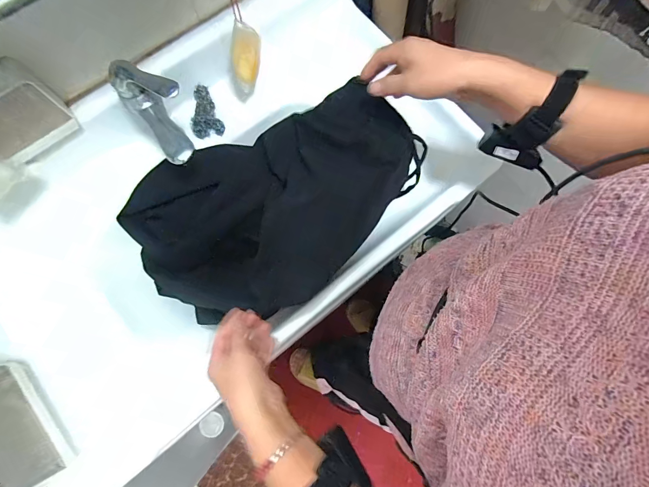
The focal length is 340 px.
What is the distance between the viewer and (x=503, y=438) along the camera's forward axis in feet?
0.571

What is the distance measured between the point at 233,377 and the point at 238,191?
316mm

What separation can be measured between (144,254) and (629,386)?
0.575 m

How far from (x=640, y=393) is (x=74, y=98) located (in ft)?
2.178

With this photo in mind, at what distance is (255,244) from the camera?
532 mm

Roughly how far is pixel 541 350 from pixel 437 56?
0.310 meters

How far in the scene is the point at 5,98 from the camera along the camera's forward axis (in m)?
0.405

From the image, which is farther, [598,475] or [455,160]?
[455,160]

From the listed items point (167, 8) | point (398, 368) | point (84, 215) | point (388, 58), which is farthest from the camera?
point (84, 215)

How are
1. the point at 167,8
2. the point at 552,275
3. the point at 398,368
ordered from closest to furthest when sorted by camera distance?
the point at 552,275, the point at 398,368, the point at 167,8

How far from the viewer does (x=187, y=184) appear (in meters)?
0.567

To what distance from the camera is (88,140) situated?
0.543 meters

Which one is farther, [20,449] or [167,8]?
[167,8]

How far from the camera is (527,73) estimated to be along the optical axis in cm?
33.6

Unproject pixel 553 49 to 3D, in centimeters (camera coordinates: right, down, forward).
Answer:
(40.8, -34.5, 60.6)

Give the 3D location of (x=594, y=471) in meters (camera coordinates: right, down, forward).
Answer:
(0.114, 0.096, 0.143)

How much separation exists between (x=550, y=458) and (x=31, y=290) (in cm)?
62.1

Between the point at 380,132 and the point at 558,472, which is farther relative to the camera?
the point at 380,132

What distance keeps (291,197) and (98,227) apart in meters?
0.326

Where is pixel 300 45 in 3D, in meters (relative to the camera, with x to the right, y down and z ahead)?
(-0.042, -0.357, 0.612)

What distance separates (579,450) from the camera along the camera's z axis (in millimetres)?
150

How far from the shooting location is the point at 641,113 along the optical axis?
12.30 inches

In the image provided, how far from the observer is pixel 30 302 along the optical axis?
0.481m
